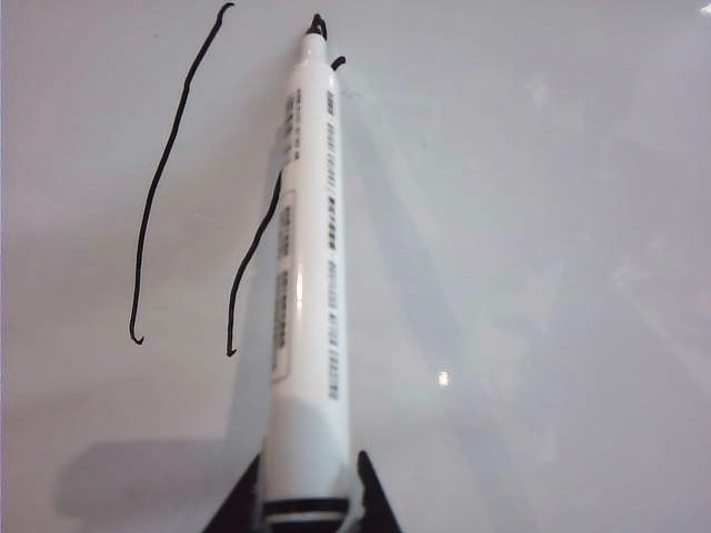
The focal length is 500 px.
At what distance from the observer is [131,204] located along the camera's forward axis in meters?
0.182

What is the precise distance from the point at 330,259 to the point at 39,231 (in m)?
0.148

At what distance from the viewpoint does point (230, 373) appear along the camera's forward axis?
7.62 inches

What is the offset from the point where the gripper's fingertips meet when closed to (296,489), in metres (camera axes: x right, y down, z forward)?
(-0.002, -0.001, -0.014)

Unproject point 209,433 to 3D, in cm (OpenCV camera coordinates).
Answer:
(-6.1, 6.7, 20.2)

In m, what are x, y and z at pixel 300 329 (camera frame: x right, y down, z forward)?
(-0.012, 0.012, 0.095)

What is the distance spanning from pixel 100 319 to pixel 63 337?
0.067 ft

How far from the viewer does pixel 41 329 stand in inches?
8.17

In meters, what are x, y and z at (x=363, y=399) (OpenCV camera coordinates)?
(0.001, 0.049, 0.184)

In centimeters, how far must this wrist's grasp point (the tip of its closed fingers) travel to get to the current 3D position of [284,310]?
2.9

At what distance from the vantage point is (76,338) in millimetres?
205

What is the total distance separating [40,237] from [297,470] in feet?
0.543

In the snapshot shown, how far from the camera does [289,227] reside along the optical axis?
0.106m

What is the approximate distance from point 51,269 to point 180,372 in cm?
6.5

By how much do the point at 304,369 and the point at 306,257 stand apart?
23 mm

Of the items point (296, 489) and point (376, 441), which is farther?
point (376, 441)

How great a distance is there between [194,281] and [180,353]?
0.031 meters

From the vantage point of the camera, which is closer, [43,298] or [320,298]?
[320,298]

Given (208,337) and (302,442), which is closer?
(302,442)

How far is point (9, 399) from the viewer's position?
0.216 meters

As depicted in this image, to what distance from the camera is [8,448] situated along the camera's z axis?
22.2 cm

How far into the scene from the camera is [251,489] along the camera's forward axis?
86 mm

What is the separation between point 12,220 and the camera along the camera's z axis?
0.642 ft

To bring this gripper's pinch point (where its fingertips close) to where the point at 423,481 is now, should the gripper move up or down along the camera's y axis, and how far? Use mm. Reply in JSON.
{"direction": "down", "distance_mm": 43}
